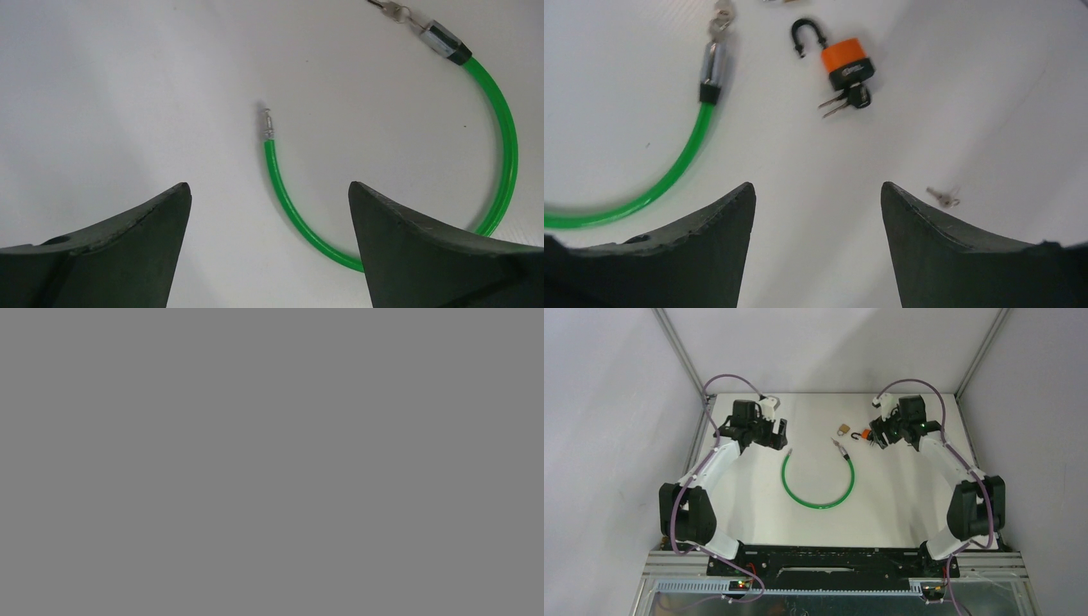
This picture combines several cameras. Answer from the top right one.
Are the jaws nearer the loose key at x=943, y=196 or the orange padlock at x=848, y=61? the orange padlock
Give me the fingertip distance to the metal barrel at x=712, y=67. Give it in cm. about 18.6 centimeters
